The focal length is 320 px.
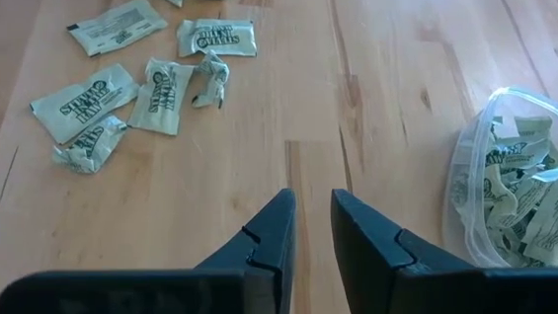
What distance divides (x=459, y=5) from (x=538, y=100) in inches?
6.12

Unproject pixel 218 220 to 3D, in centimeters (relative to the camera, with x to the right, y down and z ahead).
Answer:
(-3.7, 3.9, 20.2)

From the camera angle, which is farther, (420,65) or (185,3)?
(420,65)

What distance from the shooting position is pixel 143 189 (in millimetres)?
201

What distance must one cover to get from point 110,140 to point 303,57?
157 mm

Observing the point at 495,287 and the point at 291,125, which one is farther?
the point at 291,125

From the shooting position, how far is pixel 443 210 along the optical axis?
0.232 m

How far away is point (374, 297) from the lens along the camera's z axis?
7.1 cm

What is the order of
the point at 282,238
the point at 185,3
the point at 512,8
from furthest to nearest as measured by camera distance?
the point at 512,8, the point at 185,3, the point at 282,238

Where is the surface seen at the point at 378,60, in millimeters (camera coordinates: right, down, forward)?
(88, -85, 280)

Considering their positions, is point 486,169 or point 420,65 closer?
point 486,169

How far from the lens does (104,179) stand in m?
0.198

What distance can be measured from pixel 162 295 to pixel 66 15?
0.900 ft

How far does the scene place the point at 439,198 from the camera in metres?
0.238

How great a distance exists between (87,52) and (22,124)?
0.063 m

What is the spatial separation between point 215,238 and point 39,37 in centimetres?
18.8

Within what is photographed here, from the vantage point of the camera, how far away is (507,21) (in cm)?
33.8

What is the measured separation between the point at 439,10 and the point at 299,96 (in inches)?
7.81

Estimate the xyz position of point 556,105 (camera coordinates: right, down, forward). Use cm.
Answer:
(21.0, -3.9, 23.3)

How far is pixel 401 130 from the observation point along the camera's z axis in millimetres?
255

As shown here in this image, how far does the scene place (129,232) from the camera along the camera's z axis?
19.0 cm

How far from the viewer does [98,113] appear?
21.2 cm

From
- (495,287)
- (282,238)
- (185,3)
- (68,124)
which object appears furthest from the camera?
(185,3)
